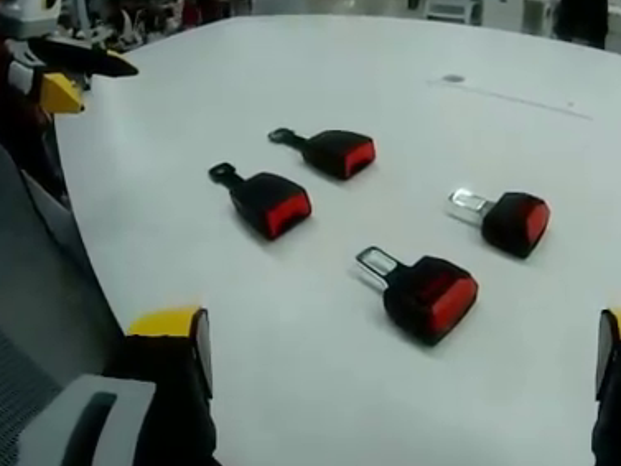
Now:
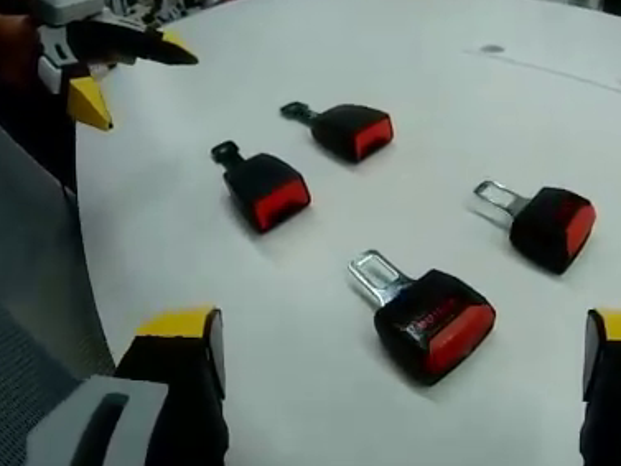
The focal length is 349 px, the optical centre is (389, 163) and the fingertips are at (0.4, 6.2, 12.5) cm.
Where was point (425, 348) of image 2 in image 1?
[429, 312]
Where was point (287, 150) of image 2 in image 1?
[283, 170]
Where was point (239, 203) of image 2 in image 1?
[249, 215]
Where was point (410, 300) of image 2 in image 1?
[411, 279]
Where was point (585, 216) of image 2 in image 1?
[541, 213]
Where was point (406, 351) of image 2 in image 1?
[411, 318]
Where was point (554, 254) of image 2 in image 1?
[518, 244]
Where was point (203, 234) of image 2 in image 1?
[212, 244]
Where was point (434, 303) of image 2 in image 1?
[431, 278]
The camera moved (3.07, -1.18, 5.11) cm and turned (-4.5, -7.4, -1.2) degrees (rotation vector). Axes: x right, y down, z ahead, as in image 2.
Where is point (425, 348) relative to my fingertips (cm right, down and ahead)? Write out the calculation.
Match in image 1: (429, 312)
Lens distortion: too large to triangulate
Estimated depth ≈ 14.4 cm
Right of the camera ≈ 1.7 cm
Down from the camera ≈ 8.5 cm
Offset = (right, down, depth) − fingertips = (1.7, 8.5, 14.4) − (0.4, 6.2, 12.5) = (1.3, 2.3, 1.9) cm
Would closing now pinch that exact spot? no
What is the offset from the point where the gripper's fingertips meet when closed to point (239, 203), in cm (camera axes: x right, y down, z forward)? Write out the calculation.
Match in image 1: (249, 215)
Lens distortion: small
Corrected for the turn = (249, 215) rotated by (4.5, 7.4, 1.2) degrees = (299, 183)
Parallax in x = 299 − 239 = 60 px
Pixels from centre = 299 − 389 = -90 px
Depth = (focal length × move right − pixels from centre × move ahead) / parallax = (349 × 3.07 − (-90) × 5.11) / 60 = (1071.43 − (-459.9)) / 60 = 1531.33 / 60 = 25.5 cm
Right of the camera ≈ -11.7 cm
Down from the camera ≈ 3.1 cm
Offset = (right, down, depth) − fingertips = (-11.7, 3.1, 25.5) − (0.4, 6.2, 12.5) = (-12.1, -3.1, 13.0) cm
Would closing now pinch that exact spot? no
